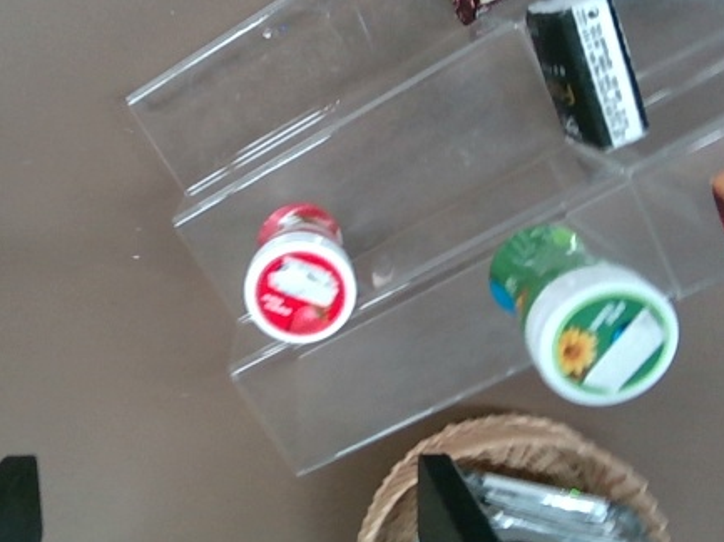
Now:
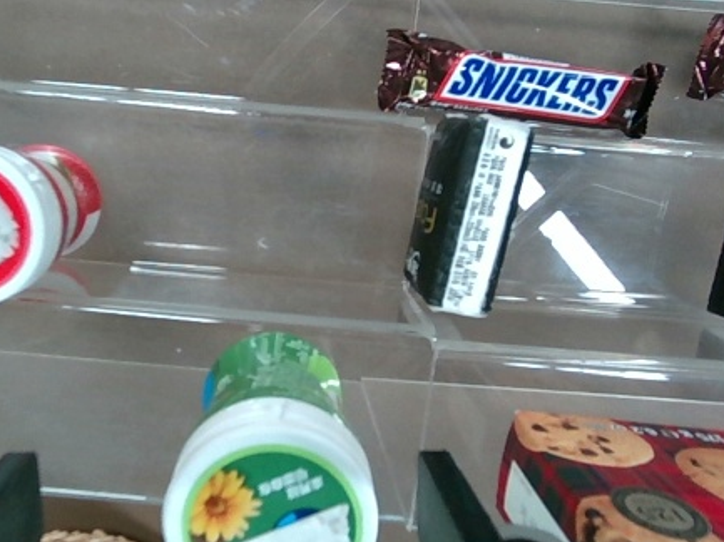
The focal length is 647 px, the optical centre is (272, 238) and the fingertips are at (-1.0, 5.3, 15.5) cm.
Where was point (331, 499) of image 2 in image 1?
[635, 310]
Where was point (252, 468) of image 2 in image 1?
[579, 321]
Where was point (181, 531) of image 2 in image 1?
[559, 376]
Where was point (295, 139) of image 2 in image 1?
[431, 96]
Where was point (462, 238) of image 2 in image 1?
[600, 94]
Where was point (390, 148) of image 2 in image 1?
[498, 54]
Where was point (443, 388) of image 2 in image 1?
[647, 194]
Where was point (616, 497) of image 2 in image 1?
out of view
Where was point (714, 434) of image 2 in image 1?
out of view
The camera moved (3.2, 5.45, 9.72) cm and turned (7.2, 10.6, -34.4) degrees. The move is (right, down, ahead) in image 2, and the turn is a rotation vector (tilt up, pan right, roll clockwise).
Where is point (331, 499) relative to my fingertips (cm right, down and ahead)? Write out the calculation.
Match in image 1: (635, 310)
Lens distortion: small
With the camera's turn undone = (635, 310) rotated by (-7.2, -10.6, 34.4) degrees = (387, 536)
Disparity in x = 387 - 331 = 56 px
Pixels from centre = 387 - 272 = 115 px
Depth = (focal length × move right - pixels from centre × move ahead) / disparity = (647 × 3.2 - 115 × 9.72) / 56 = (2070.4 - 1117.8) / 56 = 952.6 / 56 = 17.0 cm
Right of the camera = (x - centre x) × depth / focal length = (331 - 272) × 17.0 / 647 = 1.6 cm
Down from the camera = (y - centre y) × depth / focal length = (499 - 238) × 17.0 / 647 = 6.9 cm
Offset = (right, down, depth) - fingertips = (1.6, 6.9, 17.0) - (-1.0, 5.3, 15.5) = (2.6, 1.6, 1.5) cm
Between the fingers? no
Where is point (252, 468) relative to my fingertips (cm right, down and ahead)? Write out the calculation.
Match in image 1: (579, 321)
Lens distortion: small
With the camera's turn undone = (579, 321) rotated by (-7.2, -10.6, 34.4) degrees = (338, 517)
Disparity in x = 338 - 252 = 86 px
Pixels from centre = 338 - 272 = 66 px
Depth = (focal length × move right - pixels from centre × move ahead) / disparity = (647 × 3.2 - 66 × 9.72) / 86 = (2070.4 - 641.52) / 86 = 1428.88 / 86 = 16.6 cm
Right of the camera = (x - centre x) × depth / focal length = (252 - 272) × 16.6 / 647 = -0.5 cm
Down from the camera = (y - centre y) × depth / focal length = (468 - 238) × 16.6 / 647 = 5.9 cm
Offset = (right, down, depth) - fingertips = (-0.5, 5.9, 16.6) - (-1.0, 5.3, 15.5) = (0.5, 0.6, 1.1) cm
Between the fingers? maybe
